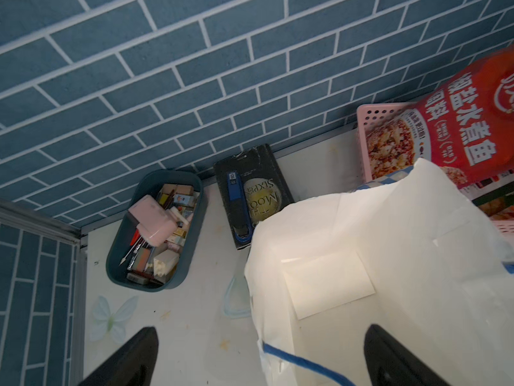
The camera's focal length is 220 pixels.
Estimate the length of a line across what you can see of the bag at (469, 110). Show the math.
True size ~ 16.8 cm
Edge pixels: (454, 76), (498, 173)
Size in pixels = sqrt((498 - 454)**2 + (173 - 76)**2) = 107 px
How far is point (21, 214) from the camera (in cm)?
45.9
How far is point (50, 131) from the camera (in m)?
0.362
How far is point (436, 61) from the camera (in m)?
0.483
